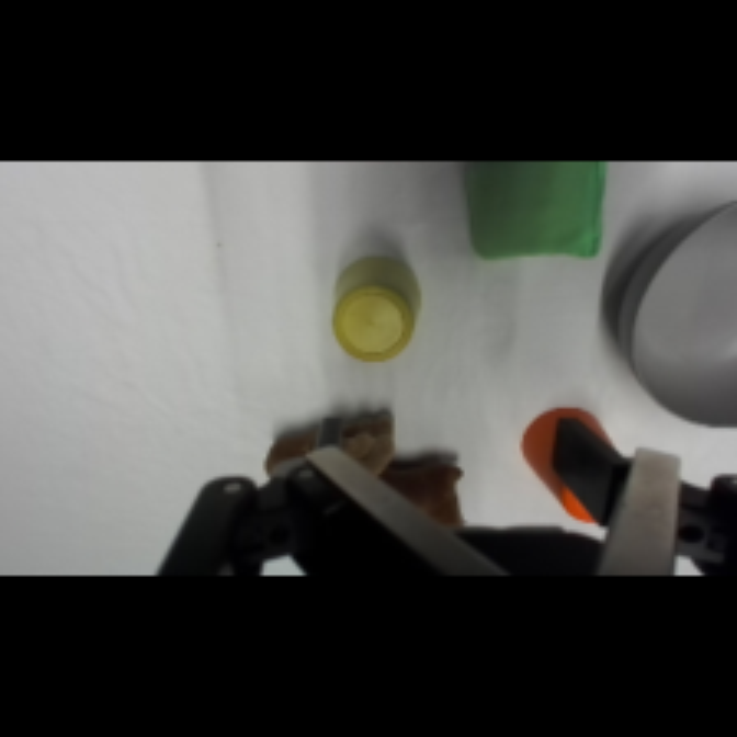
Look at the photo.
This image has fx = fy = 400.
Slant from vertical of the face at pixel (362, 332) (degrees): 81
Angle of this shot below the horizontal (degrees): 70
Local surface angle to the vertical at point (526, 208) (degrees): 48
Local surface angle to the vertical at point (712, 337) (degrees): 87
